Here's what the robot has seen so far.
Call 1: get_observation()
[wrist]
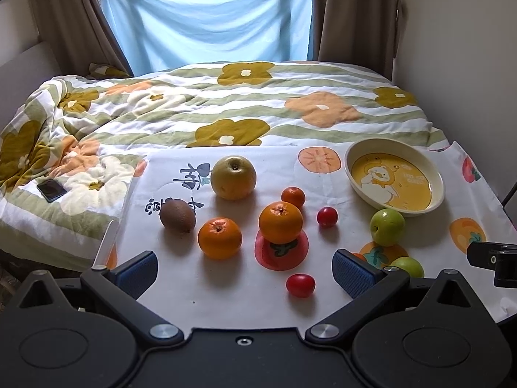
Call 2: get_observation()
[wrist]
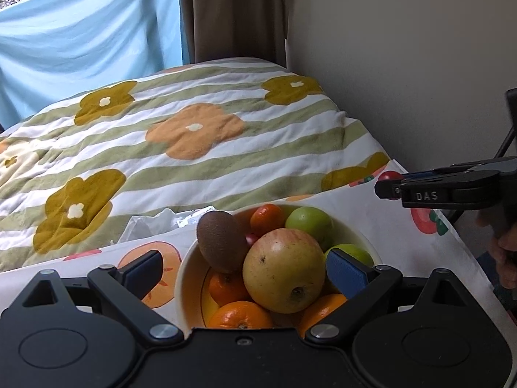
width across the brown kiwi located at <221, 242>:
2 inches.
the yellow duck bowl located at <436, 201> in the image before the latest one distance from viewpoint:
15 inches.
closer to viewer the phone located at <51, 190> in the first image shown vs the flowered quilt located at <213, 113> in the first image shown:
The phone.
